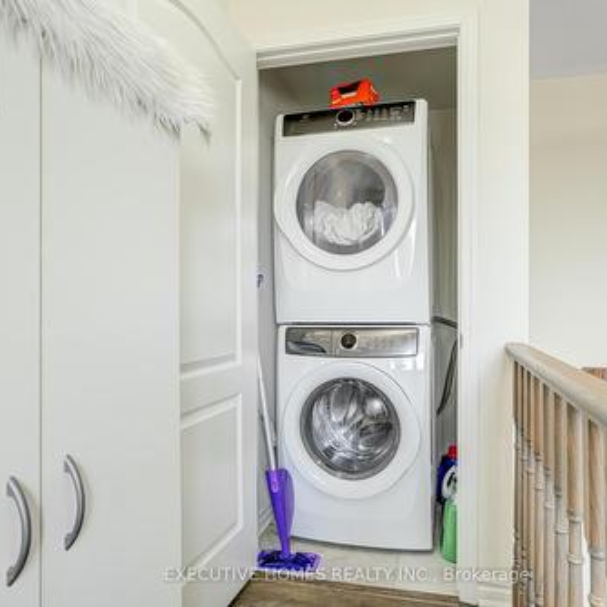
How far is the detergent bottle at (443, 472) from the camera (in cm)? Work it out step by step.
Opposite edges: (455, 443), (436, 499)
Real span ~ 27.6 cm
Apparent span = sqrt((455 - 436)**2 + (499 - 443)**2) = 59 px
Focal length ~ 440 px
Distance = focal length * real span / apparent span = 440 * 27.6 / 59 = 205.8 cm
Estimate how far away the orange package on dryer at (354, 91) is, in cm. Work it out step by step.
Opposite edges: (329, 101), (378, 92)
Real span ~ 22.9 cm
Apparent span = sqrt((378 - 329)**2 + (101 - 92)**2) = 50 px
Distance = focal length * real span / apparent span = 440 * 22.9 / 50 = 201.5 cm
